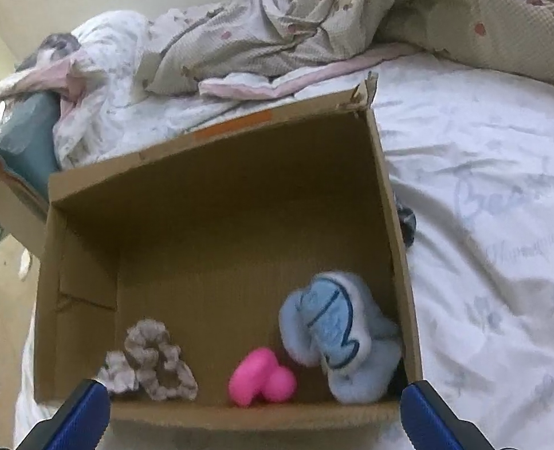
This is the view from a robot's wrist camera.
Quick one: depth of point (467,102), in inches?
17.2
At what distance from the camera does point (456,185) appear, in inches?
13.0
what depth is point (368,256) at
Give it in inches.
11.0
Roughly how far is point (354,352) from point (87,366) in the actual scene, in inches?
9.7
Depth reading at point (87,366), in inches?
10.9
